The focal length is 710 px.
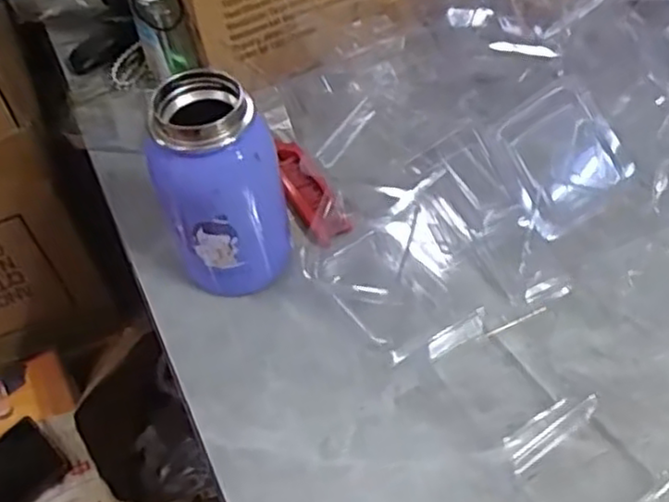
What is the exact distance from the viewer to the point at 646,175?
503 millimetres

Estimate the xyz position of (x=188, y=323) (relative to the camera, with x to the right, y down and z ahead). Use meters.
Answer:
(-0.097, 0.049, 0.482)

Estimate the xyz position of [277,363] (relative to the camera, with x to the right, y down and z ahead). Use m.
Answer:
(-0.036, 0.071, 0.455)

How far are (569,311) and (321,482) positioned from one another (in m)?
0.20

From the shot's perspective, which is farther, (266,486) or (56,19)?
(56,19)

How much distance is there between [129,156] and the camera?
0.60m

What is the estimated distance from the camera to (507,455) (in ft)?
1.32

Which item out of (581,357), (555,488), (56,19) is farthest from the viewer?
(56,19)

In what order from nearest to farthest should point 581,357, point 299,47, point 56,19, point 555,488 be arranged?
point 555,488 < point 581,357 < point 299,47 < point 56,19

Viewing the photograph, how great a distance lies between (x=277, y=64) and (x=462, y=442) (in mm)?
369

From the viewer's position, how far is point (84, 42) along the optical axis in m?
0.69

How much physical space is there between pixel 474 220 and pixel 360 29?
220mm

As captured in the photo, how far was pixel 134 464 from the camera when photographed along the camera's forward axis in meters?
0.85

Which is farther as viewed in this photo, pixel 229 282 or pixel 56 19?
pixel 56 19

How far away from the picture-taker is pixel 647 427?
413mm

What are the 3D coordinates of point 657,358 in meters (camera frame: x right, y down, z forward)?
(0.203, 0.068, 0.435)

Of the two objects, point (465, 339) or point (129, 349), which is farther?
point (129, 349)

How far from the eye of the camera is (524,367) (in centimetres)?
44.5

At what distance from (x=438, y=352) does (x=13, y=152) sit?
429 millimetres

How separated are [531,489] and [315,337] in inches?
6.38

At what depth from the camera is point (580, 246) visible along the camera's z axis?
0.49 meters

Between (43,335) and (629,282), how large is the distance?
0.64 metres

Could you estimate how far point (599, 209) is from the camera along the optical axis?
1.653 ft
